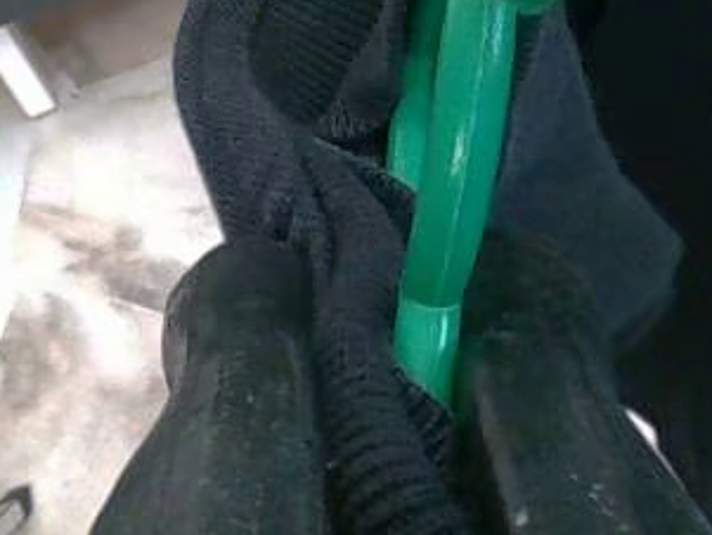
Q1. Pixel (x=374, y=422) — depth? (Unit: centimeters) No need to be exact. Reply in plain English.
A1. Along the camera's viewing axis, pixel (x=374, y=422) is 7 cm out.

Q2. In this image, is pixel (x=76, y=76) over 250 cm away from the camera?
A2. no

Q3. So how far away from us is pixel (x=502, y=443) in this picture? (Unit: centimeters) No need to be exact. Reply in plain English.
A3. Relative to the camera, pixel (x=502, y=443) sits at a depth of 7 cm.

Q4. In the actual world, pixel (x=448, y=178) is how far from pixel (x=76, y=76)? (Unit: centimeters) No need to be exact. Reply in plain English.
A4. Straight-line distance, pixel (x=448, y=178) to pixel (x=76, y=76): 114 cm.

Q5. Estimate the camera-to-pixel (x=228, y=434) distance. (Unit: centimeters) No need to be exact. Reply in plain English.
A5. The camera is separated from pixel (x=228, y=434) by 6 cm.

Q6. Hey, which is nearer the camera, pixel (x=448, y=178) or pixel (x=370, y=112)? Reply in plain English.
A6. Measured from the camera, the closer of pixel (x=448, y=178) and pixel (x=370, y=112) is pixel (x=448, y=178).

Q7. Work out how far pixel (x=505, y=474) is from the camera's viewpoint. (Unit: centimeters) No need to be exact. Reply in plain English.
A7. Pixel (x=505, y=474) appears at a camera distance of 6 cm.

